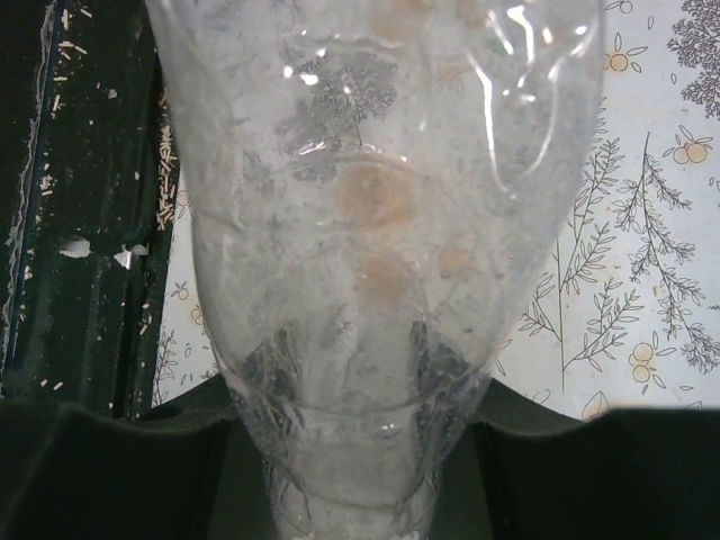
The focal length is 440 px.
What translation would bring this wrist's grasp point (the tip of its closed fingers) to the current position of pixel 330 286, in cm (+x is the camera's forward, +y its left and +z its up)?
(7.6, 1.4, 1.3)

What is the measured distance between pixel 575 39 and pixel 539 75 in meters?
0.029

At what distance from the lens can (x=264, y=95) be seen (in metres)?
0.241

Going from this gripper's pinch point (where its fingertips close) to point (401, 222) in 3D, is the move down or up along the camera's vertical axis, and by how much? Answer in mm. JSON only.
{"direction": "up", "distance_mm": 46}

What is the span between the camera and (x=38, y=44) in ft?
0.835

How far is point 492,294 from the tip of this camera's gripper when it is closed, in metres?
0.101

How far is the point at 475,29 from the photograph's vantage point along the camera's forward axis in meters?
0.233

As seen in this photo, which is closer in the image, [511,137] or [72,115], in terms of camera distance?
[511,137]

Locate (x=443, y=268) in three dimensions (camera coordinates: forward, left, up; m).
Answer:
(0.224, -0.042, 0.003)

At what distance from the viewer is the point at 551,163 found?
22.6 centimetres

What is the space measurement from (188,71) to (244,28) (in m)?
0.040

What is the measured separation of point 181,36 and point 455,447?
26.8 centimetres

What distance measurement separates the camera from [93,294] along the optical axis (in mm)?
241

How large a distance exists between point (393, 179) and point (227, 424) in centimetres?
18.1

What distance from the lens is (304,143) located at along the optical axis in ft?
0.780

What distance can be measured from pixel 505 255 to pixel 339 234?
86 millimetres

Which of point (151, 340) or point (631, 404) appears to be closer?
point (631, 404)

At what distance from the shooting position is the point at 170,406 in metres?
0.079

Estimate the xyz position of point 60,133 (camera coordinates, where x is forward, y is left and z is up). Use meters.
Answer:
(0.252, 0.173, 0.082)

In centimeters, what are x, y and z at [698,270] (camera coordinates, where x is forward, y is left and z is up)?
(21.6, -16.7, 0.2)

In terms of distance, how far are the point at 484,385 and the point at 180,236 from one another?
0.638 ft

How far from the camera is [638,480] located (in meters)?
0.032

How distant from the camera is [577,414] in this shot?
0.698 ft

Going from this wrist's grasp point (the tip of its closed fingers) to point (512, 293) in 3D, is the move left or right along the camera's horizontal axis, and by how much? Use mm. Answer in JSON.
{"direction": "right", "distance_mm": 78}

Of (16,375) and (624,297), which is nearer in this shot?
(624,297)
